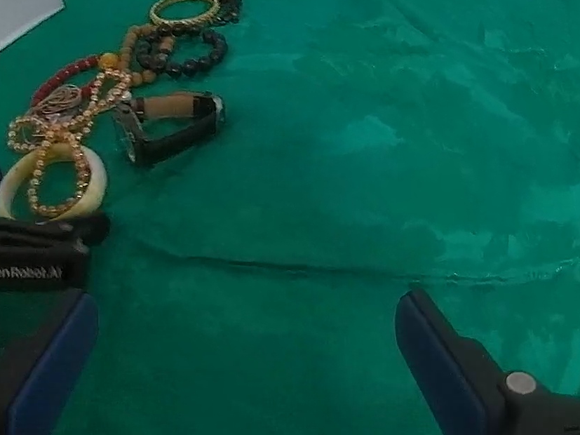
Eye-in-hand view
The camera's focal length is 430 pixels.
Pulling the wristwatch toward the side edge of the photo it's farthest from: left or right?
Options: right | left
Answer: right
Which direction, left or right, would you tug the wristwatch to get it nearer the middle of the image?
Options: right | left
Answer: right
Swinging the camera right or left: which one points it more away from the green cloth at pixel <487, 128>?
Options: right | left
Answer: left
